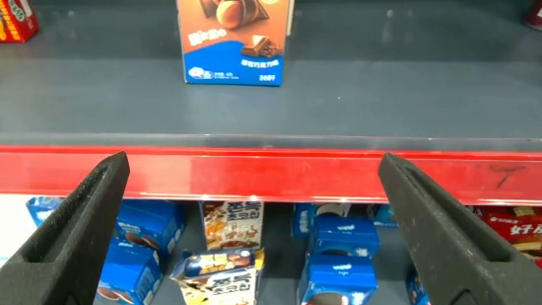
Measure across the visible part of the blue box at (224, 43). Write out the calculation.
True size ~ 8.1 cm
Edges: (181, 43), (285, 43)
Apparent size = 285 - 181 = 104 px
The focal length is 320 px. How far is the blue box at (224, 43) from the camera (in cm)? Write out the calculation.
Distance from the camera = focal length * true size / apparent size = 320 * 8.1 / 104 = 24.9 cm
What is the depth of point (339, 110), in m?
0.253
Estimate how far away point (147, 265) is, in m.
0.498
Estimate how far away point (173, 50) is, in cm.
32.3
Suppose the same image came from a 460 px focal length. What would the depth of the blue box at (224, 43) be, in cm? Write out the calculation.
Distance from the camera = focal length * true size / apparent size = 460 * 8.1 / 104 = 35.8 cm
